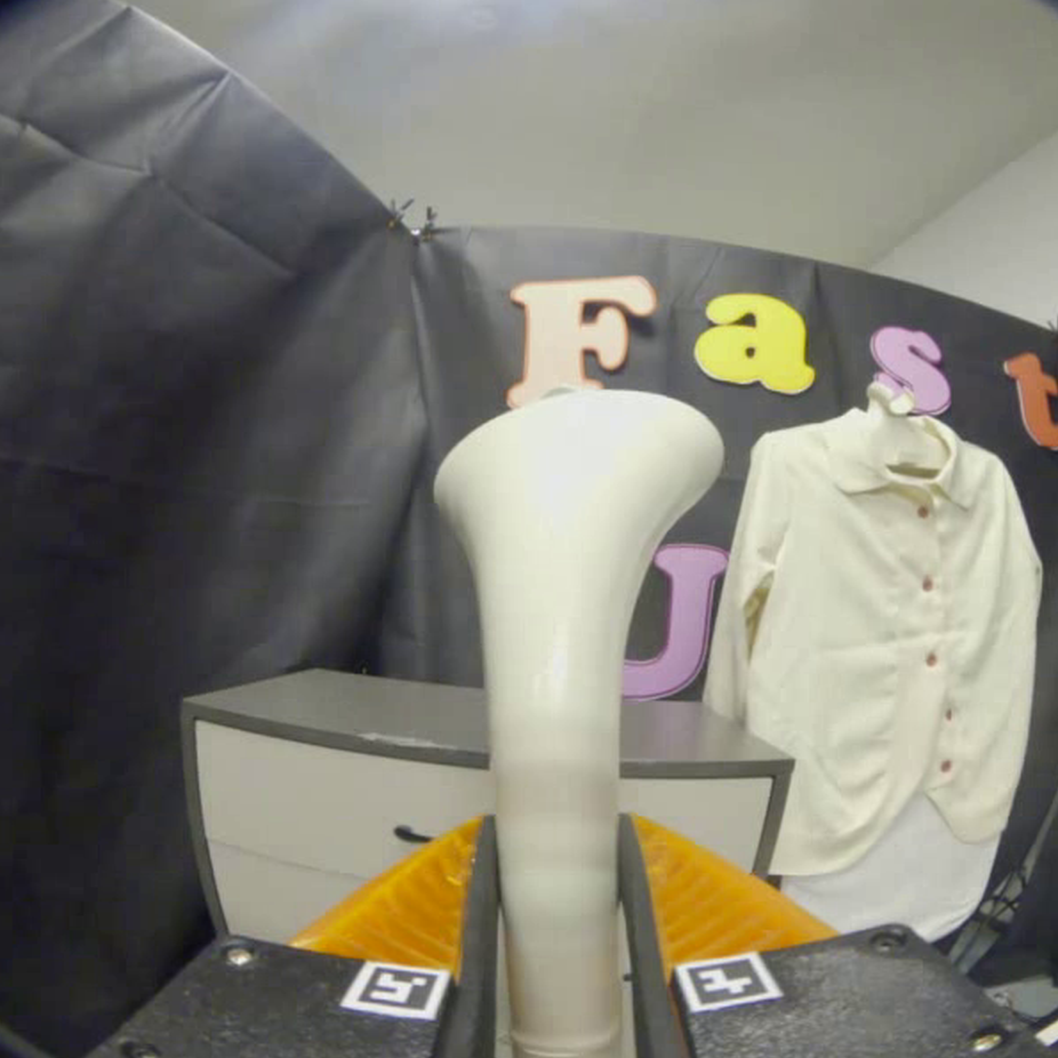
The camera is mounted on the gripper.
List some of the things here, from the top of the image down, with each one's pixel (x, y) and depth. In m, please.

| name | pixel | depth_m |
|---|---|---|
| orange letter | [557, 336] | 0.952 |
| yellow letter | [754, 338] | 0.976 |
| purple letter | [909, 360] | 0.995 |
| purple letter | [692, 571] | 0.940 |
| cream button-up shirt | [875, 623] | 0.582 |

